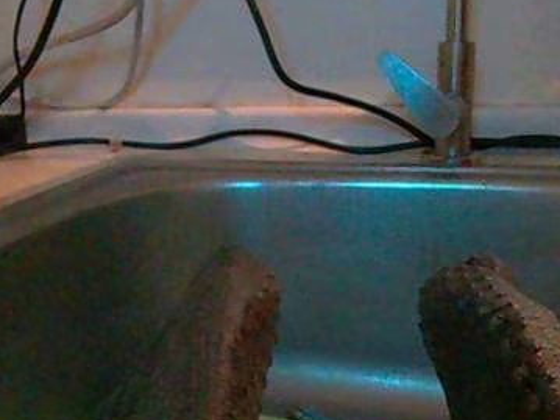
At what distance from the camera does the chrome faucet near column 456, row 8 appear? -> Estimated at 44.5 cm.
Compare the depth of the spot at column 228, row 389 and the spot at column 549, row 136. Which is farther? -> Probably the spot at column 549, row 136.
the camera and the spot at column 197, row 149 more than 70 cm apart? -> No.
Camera-wise, the spot at column 468, row 356 or the spot at column 286, row 106, which is closer? -> Should be the spot at column 468, row 356.
